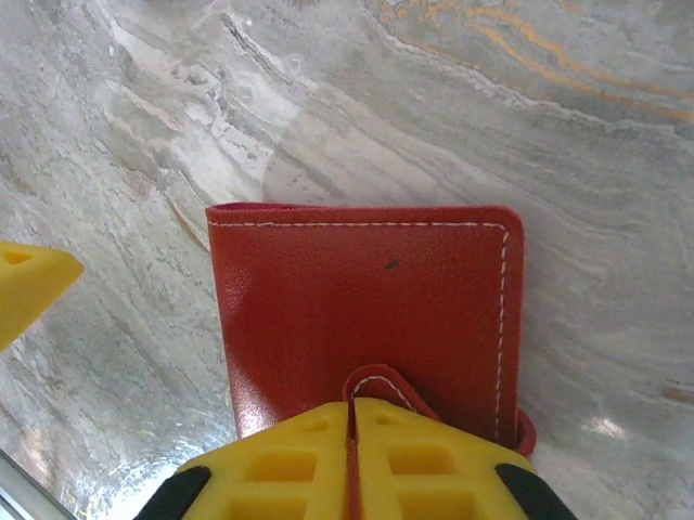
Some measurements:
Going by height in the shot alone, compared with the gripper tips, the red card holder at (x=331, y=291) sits higher.
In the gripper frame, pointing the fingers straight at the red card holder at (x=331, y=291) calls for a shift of 0.005 meters to the left and 0.026 meters up.
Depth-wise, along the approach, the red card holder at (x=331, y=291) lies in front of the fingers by 0.011 meters.
